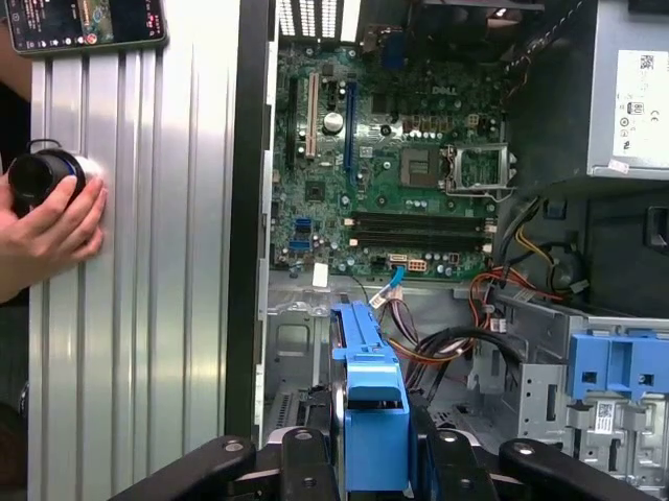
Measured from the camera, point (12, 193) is 41 cm away.
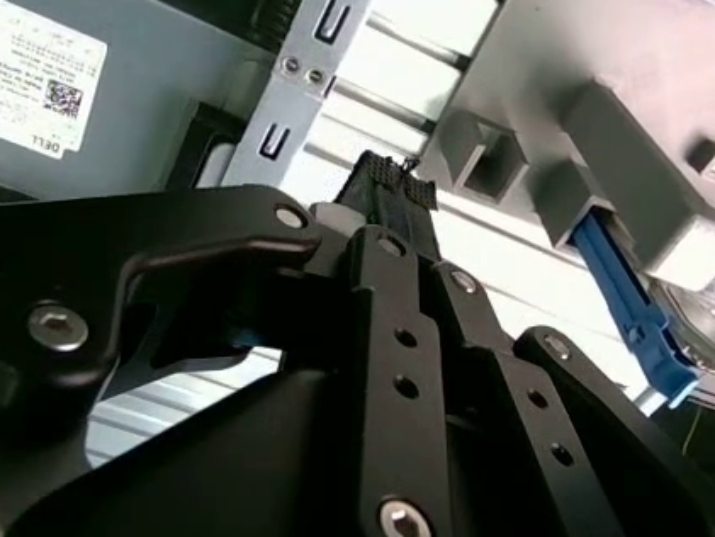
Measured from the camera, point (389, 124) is 37 cm away.
